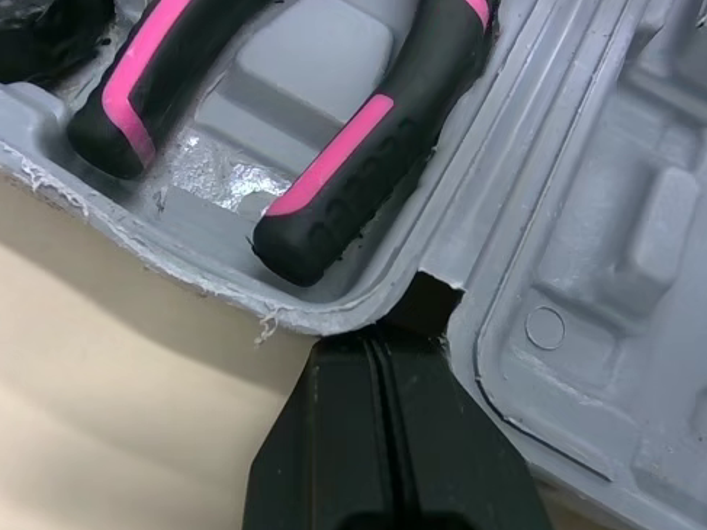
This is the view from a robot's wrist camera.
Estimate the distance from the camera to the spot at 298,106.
4.1in

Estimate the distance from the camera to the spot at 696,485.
3.9in

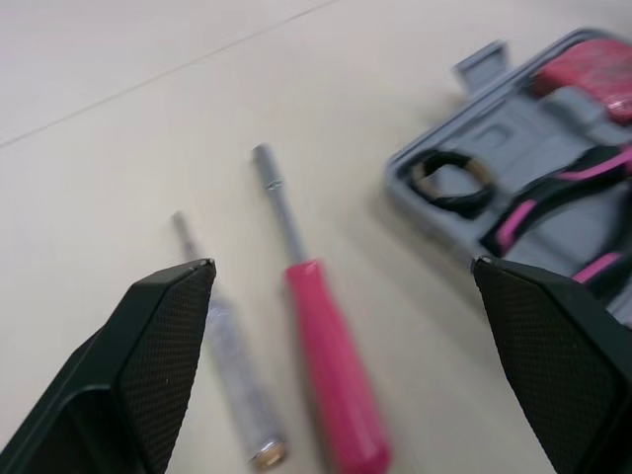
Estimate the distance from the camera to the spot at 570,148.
8.2in

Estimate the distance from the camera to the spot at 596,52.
9.4in

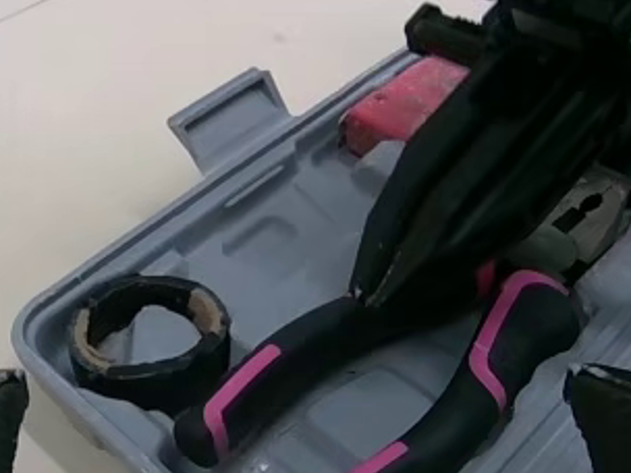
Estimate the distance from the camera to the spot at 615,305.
8.8in

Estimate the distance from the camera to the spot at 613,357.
8.2in

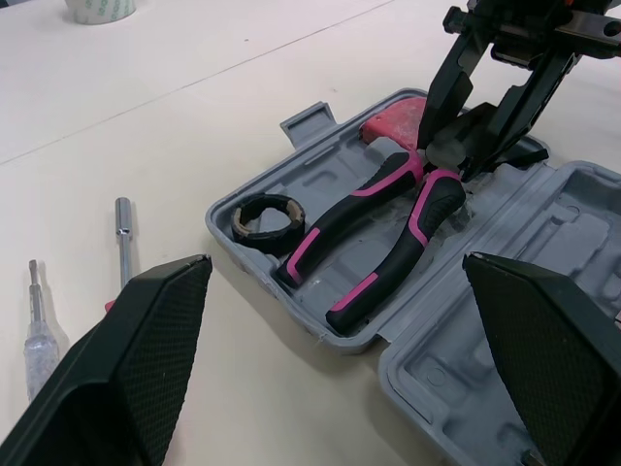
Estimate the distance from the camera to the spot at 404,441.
6.0in

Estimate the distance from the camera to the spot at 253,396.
6.6in

